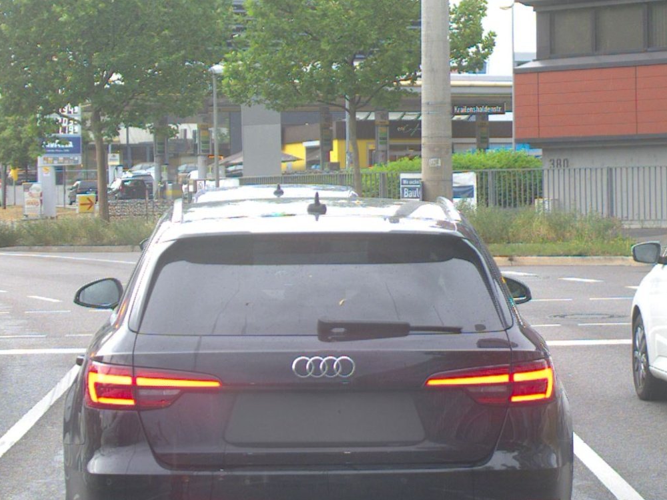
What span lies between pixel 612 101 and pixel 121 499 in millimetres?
55548

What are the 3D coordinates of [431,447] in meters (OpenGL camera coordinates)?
(0.32, -0.63, -7.38)

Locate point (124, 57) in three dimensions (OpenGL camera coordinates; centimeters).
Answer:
(-495, 453, -5408)

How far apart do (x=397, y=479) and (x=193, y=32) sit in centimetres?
4886

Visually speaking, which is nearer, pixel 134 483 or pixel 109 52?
pixel 134 483

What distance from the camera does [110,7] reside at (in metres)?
54.1

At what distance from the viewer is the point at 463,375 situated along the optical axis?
7320mm

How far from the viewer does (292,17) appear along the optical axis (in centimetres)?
4780

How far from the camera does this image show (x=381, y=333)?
24.2 feet

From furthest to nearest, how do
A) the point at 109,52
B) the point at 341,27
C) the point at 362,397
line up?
the point at 109,52
the point at 341,27
the point at 362,397

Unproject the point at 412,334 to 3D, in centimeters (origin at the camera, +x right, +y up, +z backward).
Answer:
(25, -27, -733)

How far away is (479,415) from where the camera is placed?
7321mm

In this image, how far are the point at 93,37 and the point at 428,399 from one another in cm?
4772

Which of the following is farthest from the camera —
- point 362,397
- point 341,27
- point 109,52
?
point 109,52

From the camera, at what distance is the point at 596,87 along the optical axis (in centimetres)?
6250

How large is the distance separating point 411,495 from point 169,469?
775 mm

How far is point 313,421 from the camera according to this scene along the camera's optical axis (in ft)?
24.0

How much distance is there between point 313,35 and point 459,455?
1625 inches

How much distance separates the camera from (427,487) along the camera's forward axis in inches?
288

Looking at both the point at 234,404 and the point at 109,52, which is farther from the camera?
the point at 109,52

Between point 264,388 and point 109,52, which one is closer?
point 264,388

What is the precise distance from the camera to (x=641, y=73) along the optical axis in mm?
61375

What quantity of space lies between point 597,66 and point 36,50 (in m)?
15.4
